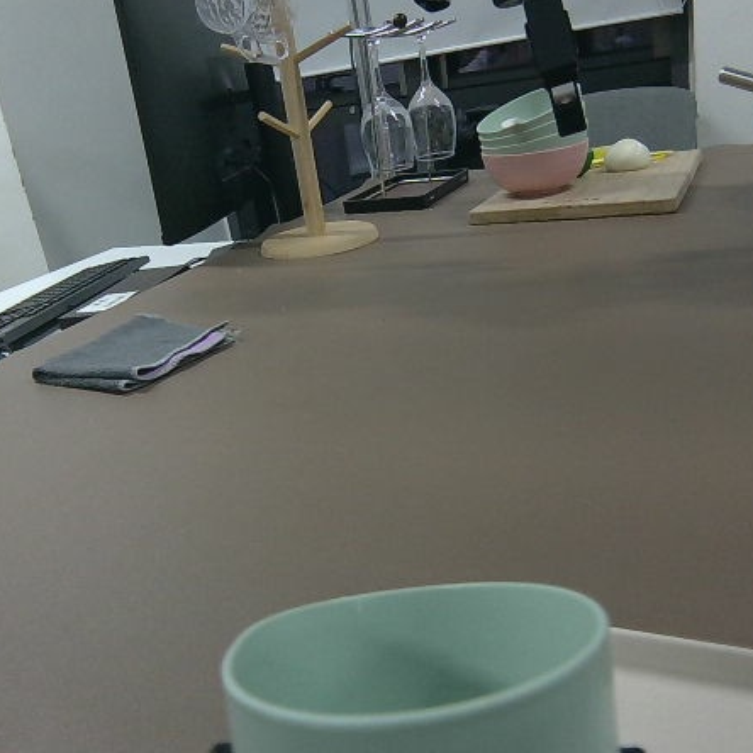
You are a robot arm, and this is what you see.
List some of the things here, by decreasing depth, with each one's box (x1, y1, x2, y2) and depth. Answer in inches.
wine glass: [409, 34, 456, 175], 47.6 in
wine glass: [361, 39, 416, 187], 45.9 in
light green bowl: [477, 88, 553, 139], 39.1 in
pink bowl: [482, 139, 588, 197], 37.6 in
light green bowl: [480, 131, 588, 156], 36.8 in
wooden cutting board: [470, 149, 702, 224], 36.2 in
gray folded cloth: [32, 315, 232, 393], 25.7 in

